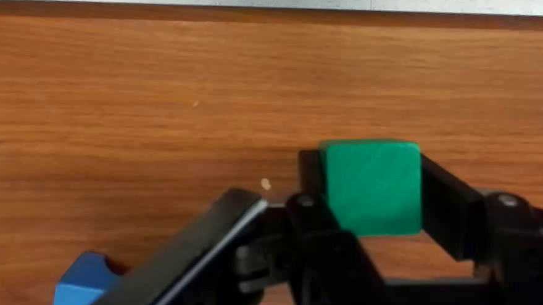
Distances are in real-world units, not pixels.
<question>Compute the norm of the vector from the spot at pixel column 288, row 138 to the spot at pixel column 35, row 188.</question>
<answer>0.115 m or so.</answer>
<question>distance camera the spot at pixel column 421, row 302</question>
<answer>Its depth is about 0.089 m.</answer>
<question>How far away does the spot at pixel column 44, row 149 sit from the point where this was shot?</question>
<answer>Roughly 0.203 m.</answer>
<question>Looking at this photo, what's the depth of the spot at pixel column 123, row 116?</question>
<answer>Depth: 0.202 m.</answer>
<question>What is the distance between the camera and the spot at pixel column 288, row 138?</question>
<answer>Its depth is about 0.206 m.</answer>
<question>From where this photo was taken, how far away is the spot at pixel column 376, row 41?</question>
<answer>That's 0.199 m.</answer>
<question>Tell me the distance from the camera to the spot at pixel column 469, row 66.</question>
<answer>Estimated at 0.202 m.</answer>
